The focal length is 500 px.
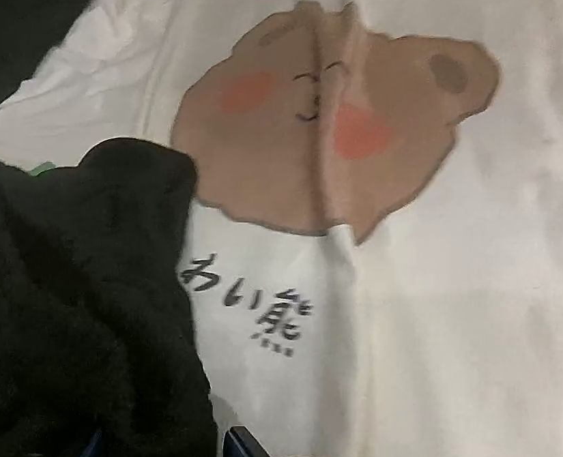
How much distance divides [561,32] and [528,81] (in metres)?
0.06

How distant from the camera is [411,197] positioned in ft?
0.69

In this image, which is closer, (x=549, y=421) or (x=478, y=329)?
(x=549, y=421)

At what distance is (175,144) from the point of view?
0.30m

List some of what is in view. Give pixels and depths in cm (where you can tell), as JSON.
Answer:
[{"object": "black fuzzy garment", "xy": [15, 298]}, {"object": "brown bear", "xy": [322, 121], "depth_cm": 25.0}]

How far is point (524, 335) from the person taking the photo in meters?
0.15

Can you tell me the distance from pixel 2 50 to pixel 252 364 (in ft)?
1.50

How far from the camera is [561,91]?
0.740 ft

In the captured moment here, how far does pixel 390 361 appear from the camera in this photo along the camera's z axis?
0.535 ft

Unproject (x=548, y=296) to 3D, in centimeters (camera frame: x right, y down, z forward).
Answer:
(9.5, 1.9, 16.1)

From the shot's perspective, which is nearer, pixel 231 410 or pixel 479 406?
pixel 479 406

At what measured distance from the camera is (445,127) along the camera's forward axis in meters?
0.23

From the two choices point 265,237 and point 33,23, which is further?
point 33,23

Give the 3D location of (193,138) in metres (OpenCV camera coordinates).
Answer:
(-0.050, -0.054, 0.294)

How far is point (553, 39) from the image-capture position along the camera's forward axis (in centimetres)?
25.5

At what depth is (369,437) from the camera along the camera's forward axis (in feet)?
0.48

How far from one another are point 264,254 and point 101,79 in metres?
0.28

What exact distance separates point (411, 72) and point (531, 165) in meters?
0.09
